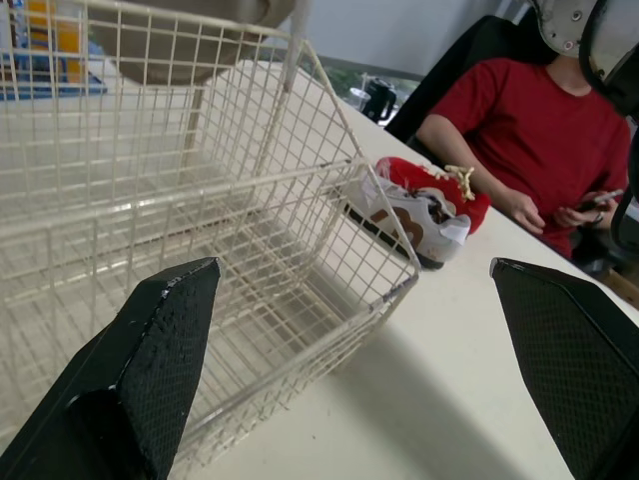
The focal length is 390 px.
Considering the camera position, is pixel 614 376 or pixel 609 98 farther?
pixel 609 98

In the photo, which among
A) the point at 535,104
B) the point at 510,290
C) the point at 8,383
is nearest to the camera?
the point at 510,290

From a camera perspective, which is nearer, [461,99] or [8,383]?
[8,383]

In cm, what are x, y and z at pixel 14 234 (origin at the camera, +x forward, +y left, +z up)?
(12.3, 9.8, 0.2)

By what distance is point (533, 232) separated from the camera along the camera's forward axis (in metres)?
0.86

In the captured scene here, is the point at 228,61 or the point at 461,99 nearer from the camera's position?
the point at 228,61

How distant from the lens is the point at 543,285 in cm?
8.0

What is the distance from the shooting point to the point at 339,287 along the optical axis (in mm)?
352

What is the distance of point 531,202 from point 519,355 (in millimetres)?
878

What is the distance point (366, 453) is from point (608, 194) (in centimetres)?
94.2

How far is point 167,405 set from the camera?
7.0 cm

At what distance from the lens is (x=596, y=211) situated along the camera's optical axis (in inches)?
35.35

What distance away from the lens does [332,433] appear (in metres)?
0.25

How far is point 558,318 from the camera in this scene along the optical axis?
74 mm

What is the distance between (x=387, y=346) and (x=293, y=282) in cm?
9.5

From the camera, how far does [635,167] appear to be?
0.684 ft

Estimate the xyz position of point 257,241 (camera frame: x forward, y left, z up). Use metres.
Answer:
(0.346, 0.057, 0.000)

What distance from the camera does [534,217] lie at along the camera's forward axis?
0.85 meters

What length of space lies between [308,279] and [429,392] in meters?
0.13

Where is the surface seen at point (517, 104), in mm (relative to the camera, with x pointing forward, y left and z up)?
(884, -450, 314)

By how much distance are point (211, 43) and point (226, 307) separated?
188 millimetres

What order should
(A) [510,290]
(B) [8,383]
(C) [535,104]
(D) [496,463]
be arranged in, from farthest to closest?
(C) [535,104]
(D) [496,463]
(B) [8,383]
(A) [510,290]

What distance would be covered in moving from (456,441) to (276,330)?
0.498 feet
